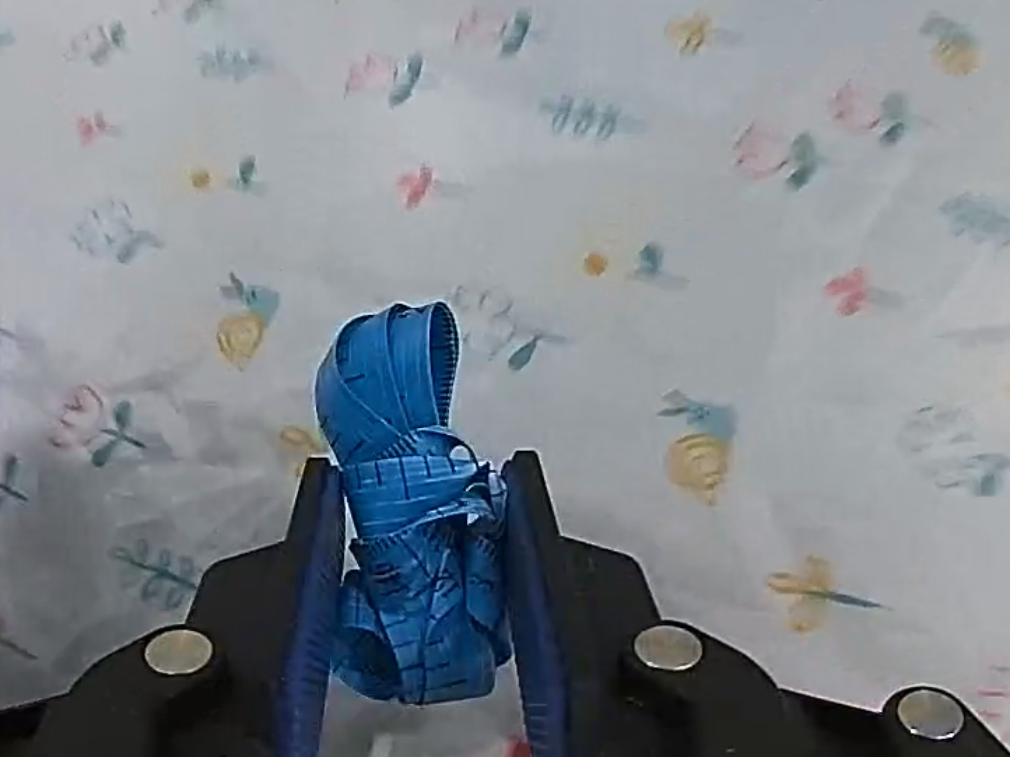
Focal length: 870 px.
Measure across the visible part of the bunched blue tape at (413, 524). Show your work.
True size: about 5.5 cm
Edges: (404, 304), (425, 704)
Size in pixels = sqrt((425 - 404)^2 + (704 - 304)^2) = 401 px
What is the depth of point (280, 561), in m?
0.093
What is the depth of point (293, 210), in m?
0.195
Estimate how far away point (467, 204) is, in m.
0.188
